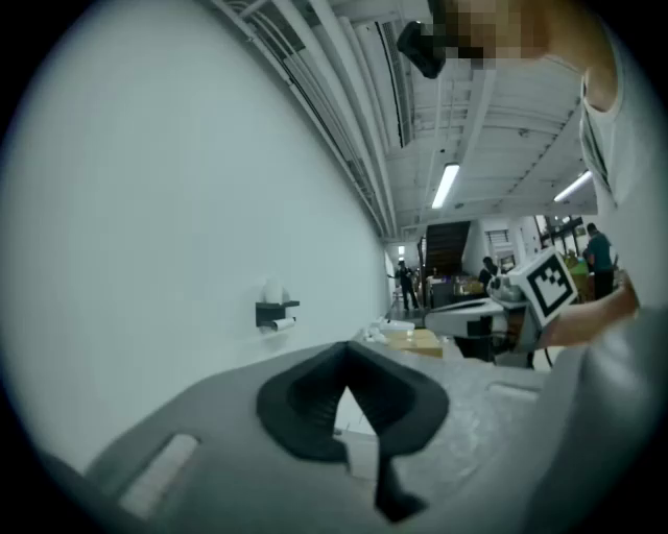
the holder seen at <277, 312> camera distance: 27 inches
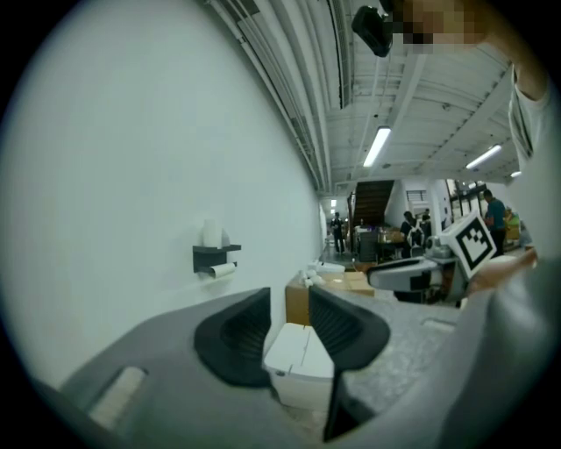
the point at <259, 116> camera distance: 36 inches
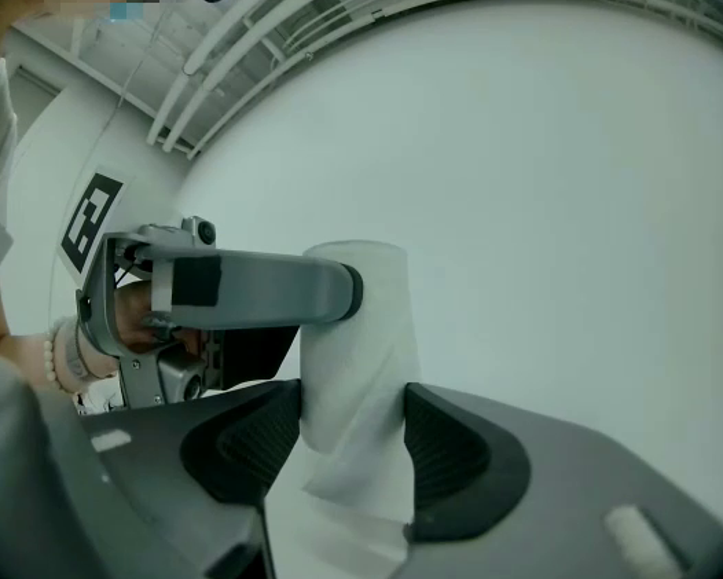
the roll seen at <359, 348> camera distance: 4 inches
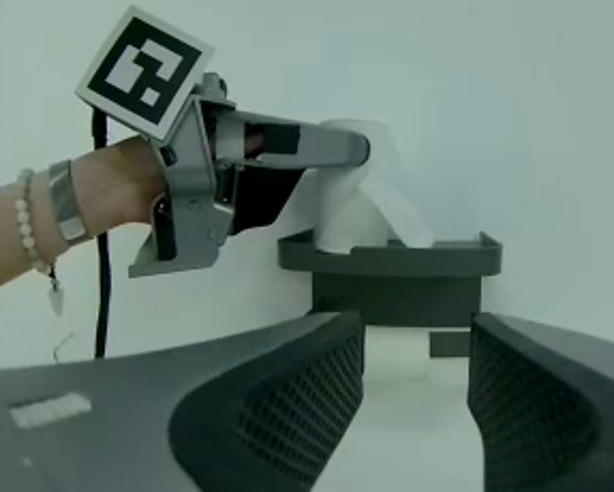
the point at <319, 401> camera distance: 4 inches
